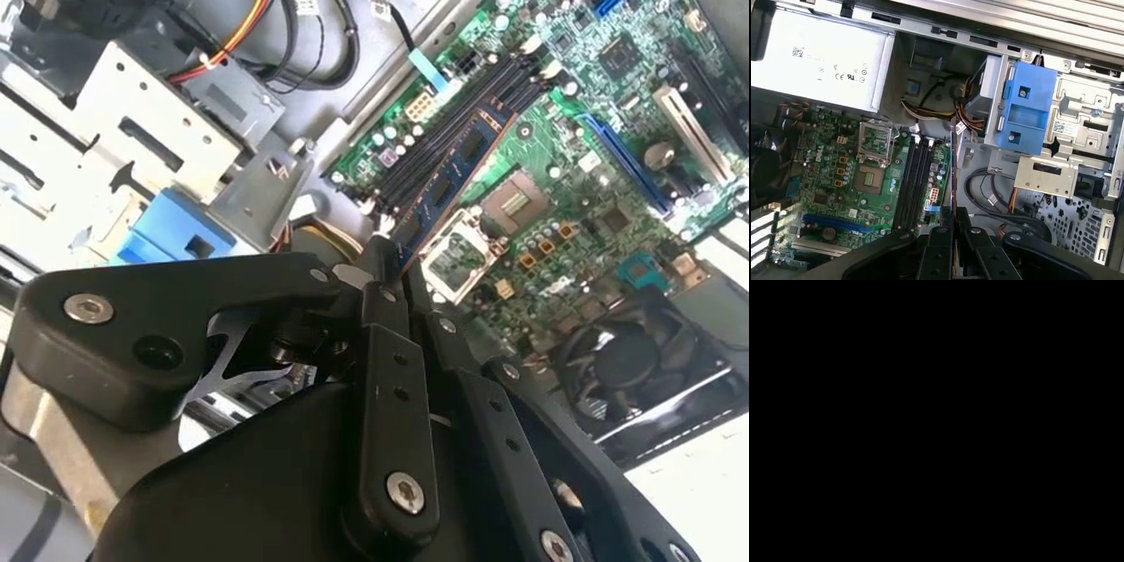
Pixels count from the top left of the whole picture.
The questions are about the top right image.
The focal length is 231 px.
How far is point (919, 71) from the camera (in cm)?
37.2
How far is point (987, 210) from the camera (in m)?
0.36
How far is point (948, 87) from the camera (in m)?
0.37
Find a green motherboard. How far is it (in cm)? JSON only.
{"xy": [826, 192], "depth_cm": 35.0}
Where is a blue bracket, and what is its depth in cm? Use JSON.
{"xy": [1028, 108], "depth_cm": 21.5}
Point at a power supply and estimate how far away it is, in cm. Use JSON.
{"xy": [815, 58], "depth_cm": 21.6}
